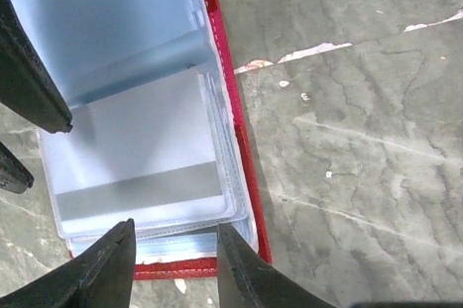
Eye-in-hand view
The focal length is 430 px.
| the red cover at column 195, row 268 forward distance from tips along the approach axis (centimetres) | 0.7 |
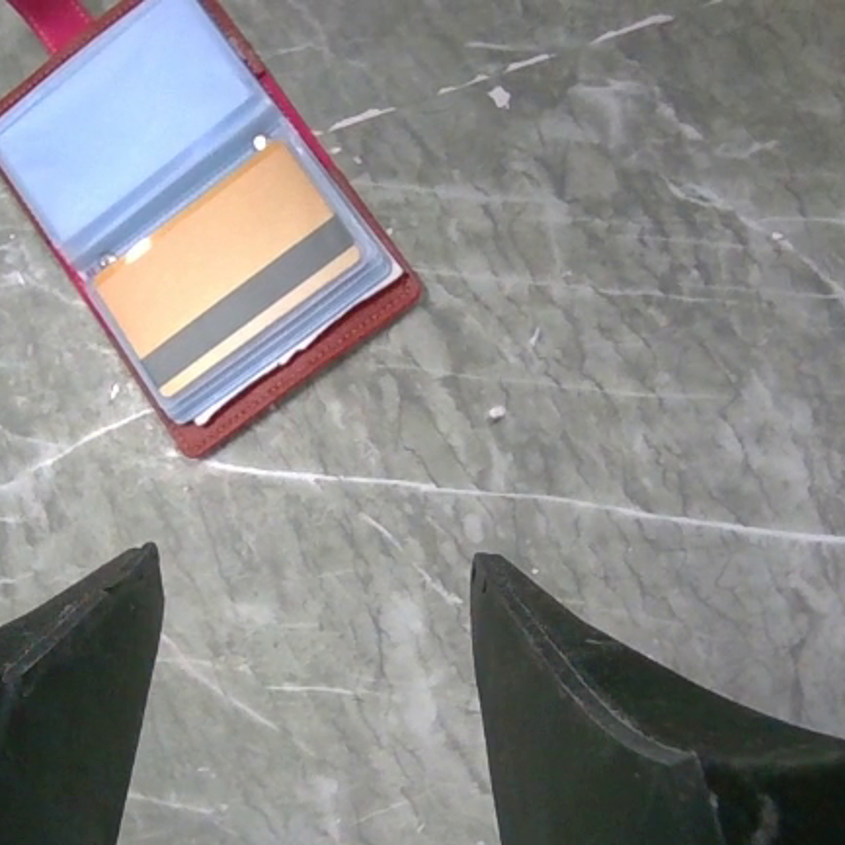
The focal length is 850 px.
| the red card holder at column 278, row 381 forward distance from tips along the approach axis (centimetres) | 13.5 |
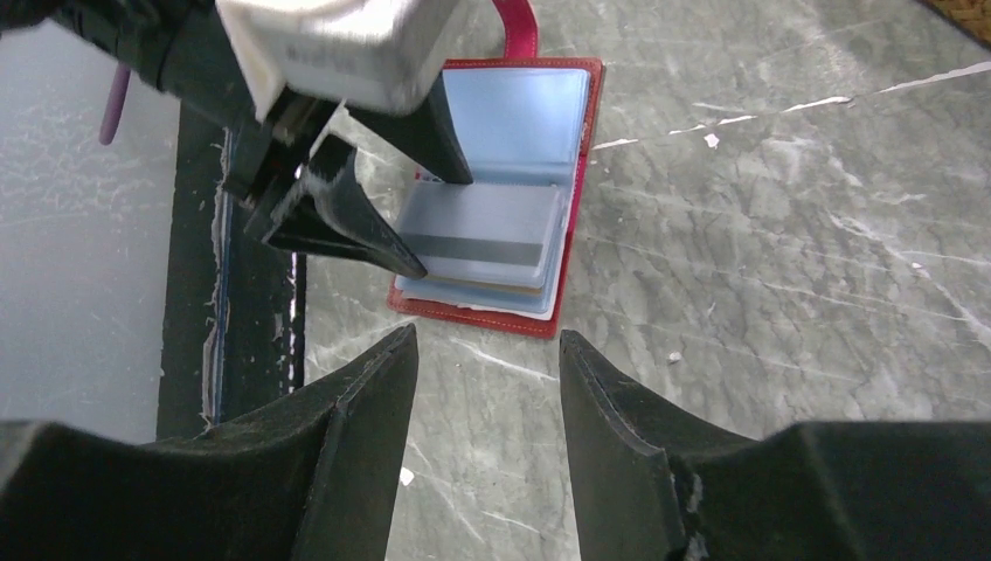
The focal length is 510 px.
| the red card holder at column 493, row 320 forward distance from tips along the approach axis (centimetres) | 8.0 |
